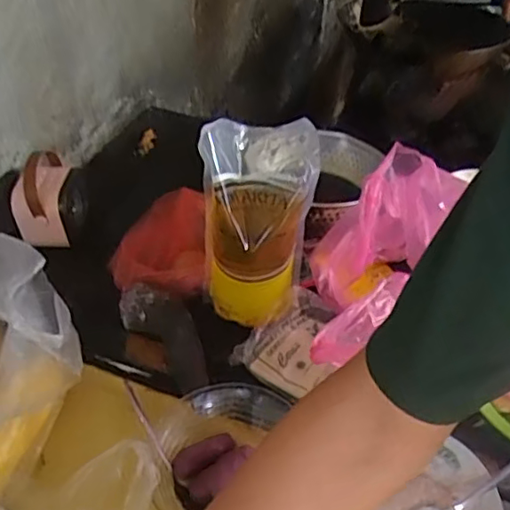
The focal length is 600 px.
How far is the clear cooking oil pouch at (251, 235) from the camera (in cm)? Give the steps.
Edge pixels: (258, 126), (258, 327)
Real size ≈ 22.0 cm
Apparent size = 327 - 126 = 201 px
Distance = focal length · real size / apparent size = 600 · 22.0 / 201 = 65.7 cm
